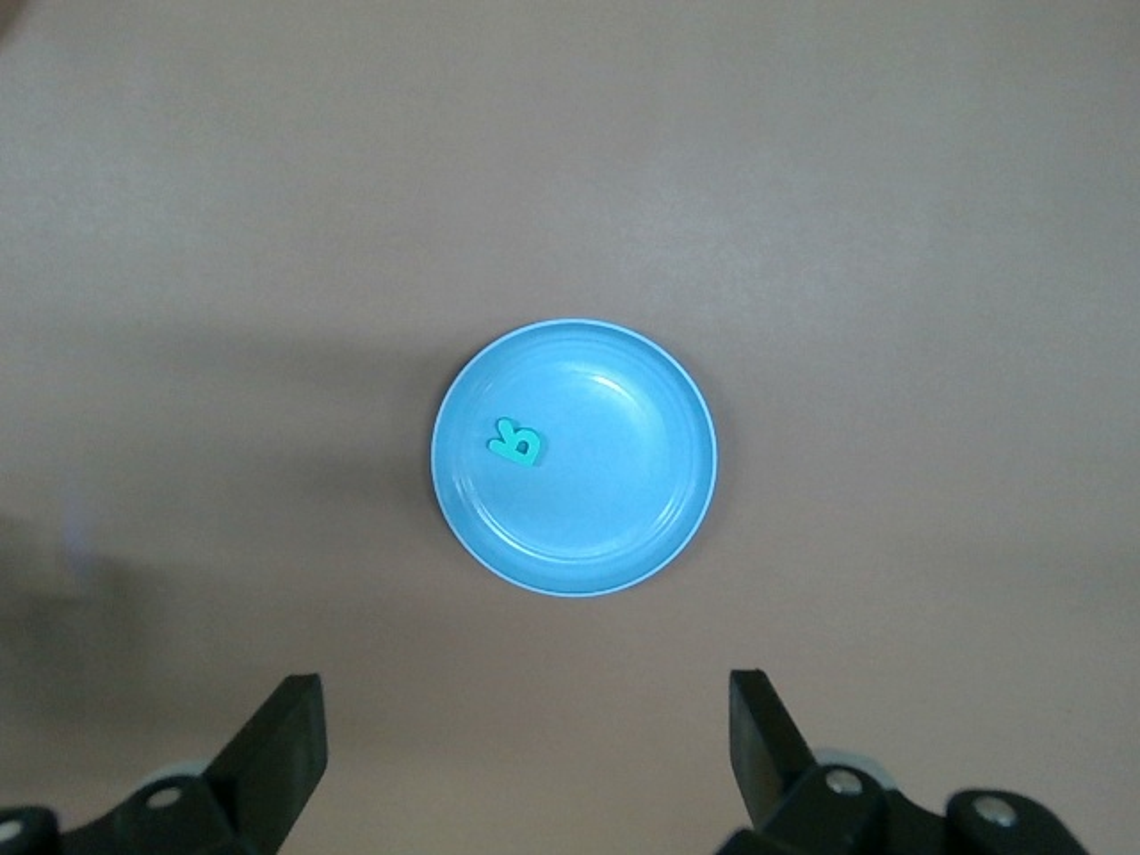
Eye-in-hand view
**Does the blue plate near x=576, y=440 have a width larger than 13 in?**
nope

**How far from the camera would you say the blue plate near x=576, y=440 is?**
19.4 in

